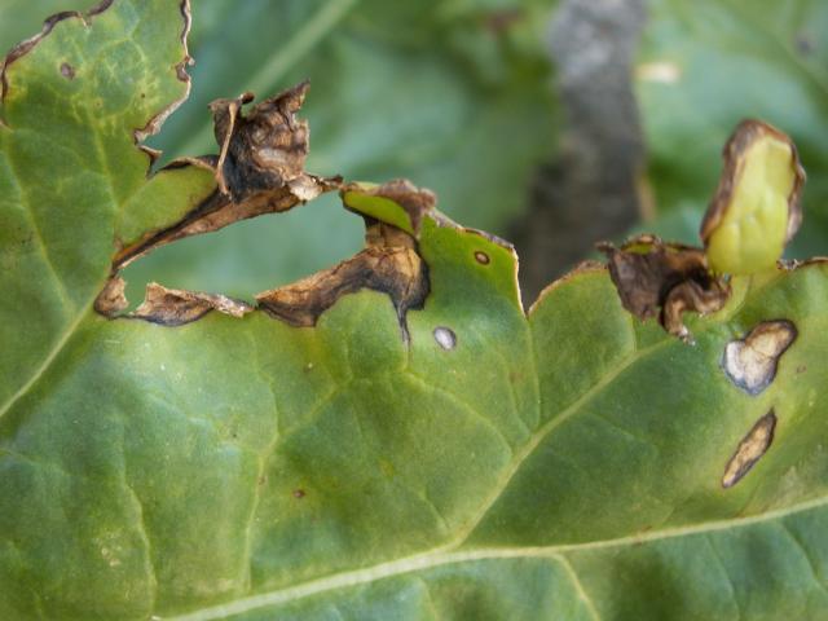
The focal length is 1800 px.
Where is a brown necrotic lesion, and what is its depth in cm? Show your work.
Pixel: (749, 449)
Opposite edges: (723, 487), (775, 414)
Size in the image = sqrt((775 - 723)**2 + (487 - 414)**2) = 90 px
Actual size ~ 1.4 cm
Depth = focal length * actual size / size in the image = 1800 * 1.4 / 90 = 28.0 cm
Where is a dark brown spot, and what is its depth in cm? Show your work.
Pixel: (356, 276)
Opposite edges: (264, 309), (422, 260)
Size in the image = sqrt((422 - 264)**2 + (309 - 260)**2) = 165 px
Actual size ~ 2.5 cm
Depth = focal length * actual size / size in the image = 1800 * 2.5 / 165 = 27.3 cm
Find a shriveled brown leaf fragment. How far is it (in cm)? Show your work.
Pixel: (247, 170)
Opposite edges: (118, 268), (307, 89)
Size in the image = sqrt((307 - 118)**2 + (268 - 89)**2) = 260 px
Actual size ~ 3.9 cm
Depth = focal length * actual size / size in the image = 1800 * 3.9 / 260 = 27.0 cm
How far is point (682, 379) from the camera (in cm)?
27.3
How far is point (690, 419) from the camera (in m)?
0.274
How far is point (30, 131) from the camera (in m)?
0.270
